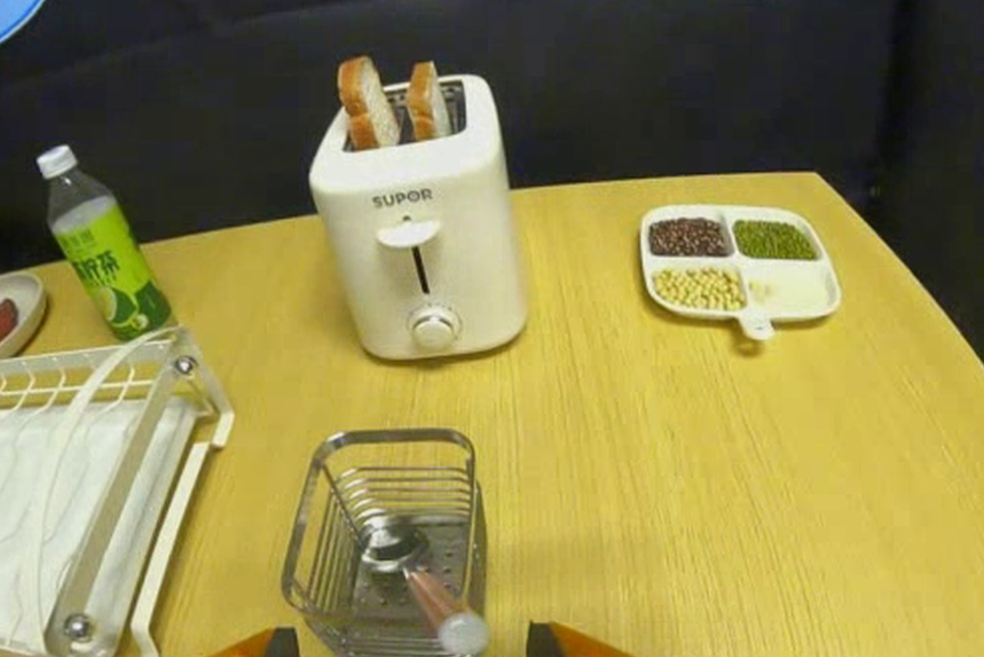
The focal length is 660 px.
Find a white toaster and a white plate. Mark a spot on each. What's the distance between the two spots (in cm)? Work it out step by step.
White toaster: pixel (408, 195), depth ≈ 37.5 cm
White plate: pixel (17, 286), depth ≈ 68.2 cm
Gap in the image plane ≈ 47.2 cm
Depth gap = 68.2 − 37.5 = 30.7 cm
Straight-line distance = √(gap in the image plane² + depth gap²) = √(47.2² + 30.7²) = 56.3 cm
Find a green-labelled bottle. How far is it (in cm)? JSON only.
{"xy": [87, 222], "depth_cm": 47.0}
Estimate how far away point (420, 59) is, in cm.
63.6
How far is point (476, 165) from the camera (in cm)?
37.2
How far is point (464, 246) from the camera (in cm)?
39.9
